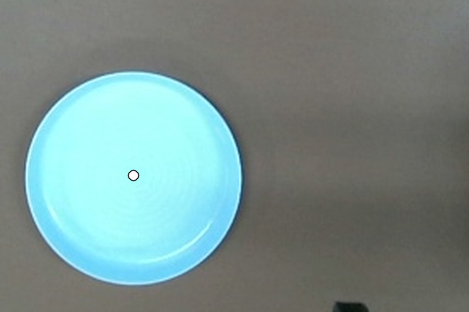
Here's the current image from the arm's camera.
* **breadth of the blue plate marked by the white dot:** 0.19 m
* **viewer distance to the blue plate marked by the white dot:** 0.55 m
